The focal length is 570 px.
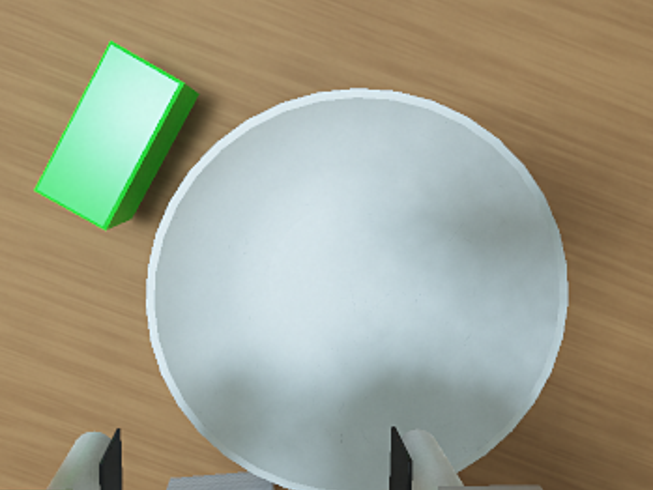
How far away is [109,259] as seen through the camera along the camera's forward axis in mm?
246

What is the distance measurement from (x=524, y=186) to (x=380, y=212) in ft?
0.199

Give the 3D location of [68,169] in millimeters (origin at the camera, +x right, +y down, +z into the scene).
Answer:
(-95, -28, 199)

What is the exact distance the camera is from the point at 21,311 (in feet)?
0.808

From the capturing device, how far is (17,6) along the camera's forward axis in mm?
226

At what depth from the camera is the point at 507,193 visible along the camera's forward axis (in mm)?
220

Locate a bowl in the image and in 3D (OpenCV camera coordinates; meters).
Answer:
(356, 290), at (0.013, 0.020, 0.253)

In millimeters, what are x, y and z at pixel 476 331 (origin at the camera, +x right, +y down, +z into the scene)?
(62, 36, 247)

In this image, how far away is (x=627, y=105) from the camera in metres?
0.254

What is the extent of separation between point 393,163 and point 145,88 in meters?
0.103

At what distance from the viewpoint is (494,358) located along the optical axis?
0.785 ft

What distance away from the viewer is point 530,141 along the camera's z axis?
25.3 centimetres

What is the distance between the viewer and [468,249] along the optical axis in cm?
24.5
